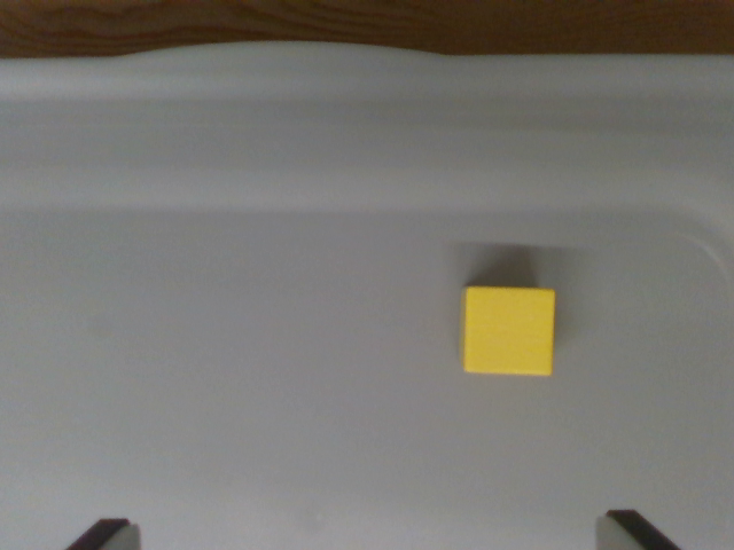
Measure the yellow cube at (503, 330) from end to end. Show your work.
Real span ≈ 4.4 cm
Opposite edges: (464, 329), (553, 332)
Span in pixels = √((553 - 464)² + (332 - 329)²) = 89 px
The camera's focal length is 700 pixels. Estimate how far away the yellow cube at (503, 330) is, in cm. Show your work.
Distance from the camera = focal length × real span / span in pixels = 700 × 4.4 / 89 = 34.6 cm
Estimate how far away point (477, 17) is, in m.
0.40
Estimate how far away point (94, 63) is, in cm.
28.2
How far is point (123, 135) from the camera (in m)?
0.35
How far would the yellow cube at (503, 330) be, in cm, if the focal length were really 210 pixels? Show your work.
Distance from the camera = focal length × real span / span in pixels = 210 × 4.4 / 89 = 10.4 cm
